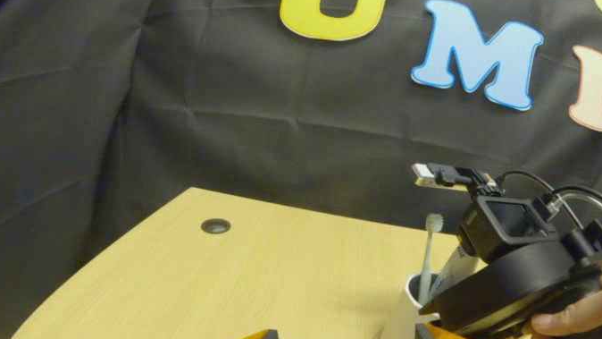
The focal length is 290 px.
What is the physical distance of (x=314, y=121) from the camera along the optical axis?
80.5cm

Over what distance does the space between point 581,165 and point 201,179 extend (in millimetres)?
1275

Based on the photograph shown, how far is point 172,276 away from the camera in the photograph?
404 millimetres

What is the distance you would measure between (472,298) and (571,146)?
34.47 inches

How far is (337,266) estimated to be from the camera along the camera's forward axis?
1.608ft

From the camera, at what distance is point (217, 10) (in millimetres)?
798

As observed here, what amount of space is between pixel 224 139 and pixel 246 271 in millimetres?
546

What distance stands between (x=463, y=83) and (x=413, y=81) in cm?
14.3

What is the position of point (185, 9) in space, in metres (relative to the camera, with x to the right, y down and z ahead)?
(-0.443, -0.663, 0.822)

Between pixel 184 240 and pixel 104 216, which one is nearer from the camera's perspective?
pixel 184 240

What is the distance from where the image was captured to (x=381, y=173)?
789 millimetres

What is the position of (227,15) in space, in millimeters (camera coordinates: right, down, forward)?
(-261, -574, 794)

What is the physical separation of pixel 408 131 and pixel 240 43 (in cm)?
59.2

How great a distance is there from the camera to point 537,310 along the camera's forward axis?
0.11 m

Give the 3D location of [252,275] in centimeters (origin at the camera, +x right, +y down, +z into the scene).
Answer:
(-8.6, 19.5, 43.7)

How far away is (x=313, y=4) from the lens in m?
0.75

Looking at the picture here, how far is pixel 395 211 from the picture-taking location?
2.633ft

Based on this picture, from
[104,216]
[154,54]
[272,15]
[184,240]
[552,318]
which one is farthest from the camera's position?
[104,216]

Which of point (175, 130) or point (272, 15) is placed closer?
point (272, 15)

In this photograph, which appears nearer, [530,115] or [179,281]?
[179,281]

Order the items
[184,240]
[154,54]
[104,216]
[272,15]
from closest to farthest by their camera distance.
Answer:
[184,240] → [272,15] → [154,54] → [104,216]

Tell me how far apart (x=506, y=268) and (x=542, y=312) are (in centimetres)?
5.5

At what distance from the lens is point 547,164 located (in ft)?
2.07
